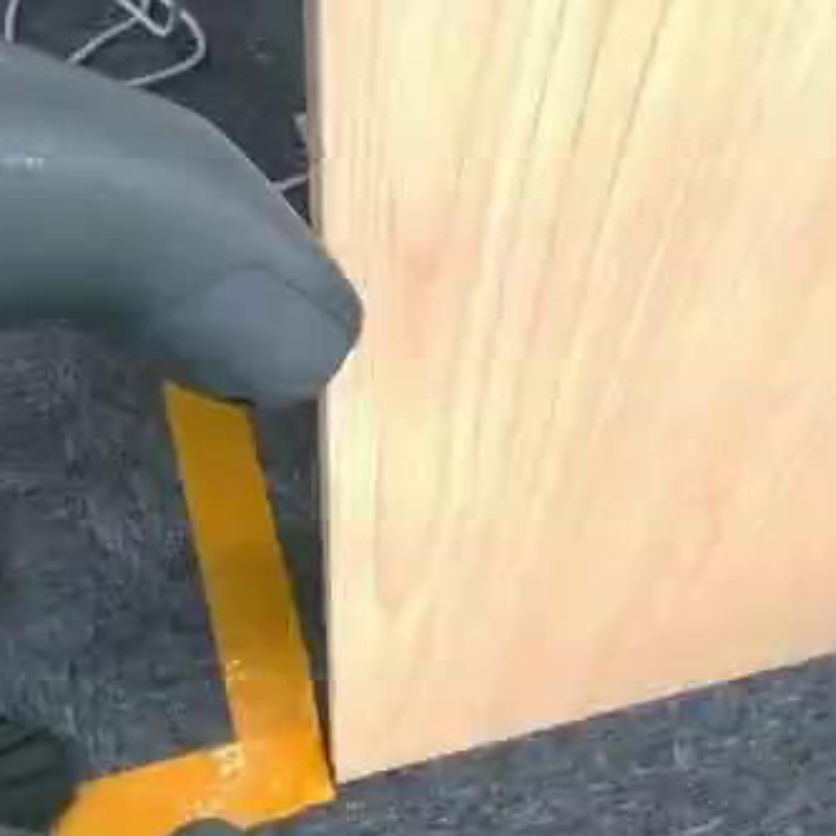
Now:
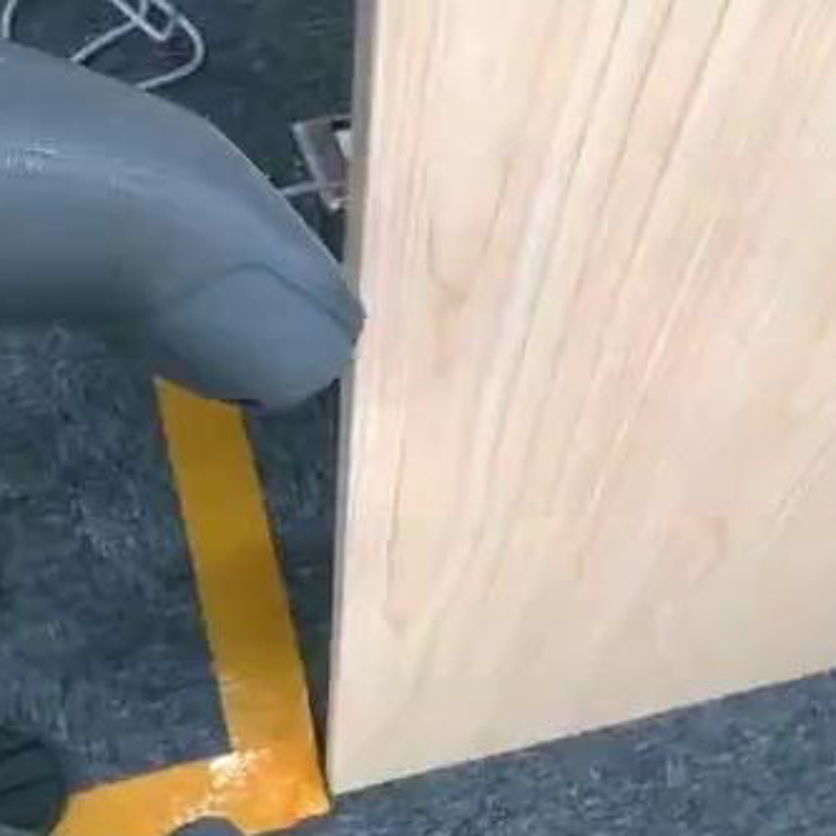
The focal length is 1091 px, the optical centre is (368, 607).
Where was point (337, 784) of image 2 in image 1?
[342, 772]
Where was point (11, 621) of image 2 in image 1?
[17, 614]
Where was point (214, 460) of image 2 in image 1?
[218, 452]
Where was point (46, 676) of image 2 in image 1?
[53, 668]
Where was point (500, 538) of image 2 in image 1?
[487, 521]
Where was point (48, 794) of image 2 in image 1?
[55, 786]
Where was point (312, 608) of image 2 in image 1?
[313, 597]
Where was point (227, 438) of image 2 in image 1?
[230, 433]
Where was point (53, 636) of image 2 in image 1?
[60, 628]
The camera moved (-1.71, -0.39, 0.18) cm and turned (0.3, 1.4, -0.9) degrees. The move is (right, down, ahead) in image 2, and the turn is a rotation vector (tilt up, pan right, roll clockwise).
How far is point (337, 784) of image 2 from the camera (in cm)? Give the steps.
In image 1: (342, 772)
Lens distortion: small
Without the rotation = (342, 772) rotated by (-0.3, -1.4, 0.9) degrees = (313, 777)
Disparity in x = 313 - 337 = -24 px
Pixels from centre = 313 - 368 = -55 px
Depth = (focal length * move right - pixels from centre * move ahead) / disparity = (1091 * (-1.71) - (-55) * 0.18) / (-24) = (-1865.61 - (-9.9)) / (-24) = -1855.71 / (-24) = 77.3 cm
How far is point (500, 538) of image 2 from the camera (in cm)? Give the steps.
In image 1: (487, 521)
Lens distortion: small
Without the rotation = (487, 521) rotated by (-0.3, -1.4, 0.9) degrees = (461, 529)
Disparity in x = 461 - 500 = -39 px
Pixels from centre = 461 - 368 = 93 px
Depth = (focal length * move right - pixels from centre * move ahead) / disparity = (1091 * (-1.71) - 93 * 0.18) / (-39) = (-1865.61 - 16.74) / (-39) = -1882.35 / (-39) = 48.3 cm
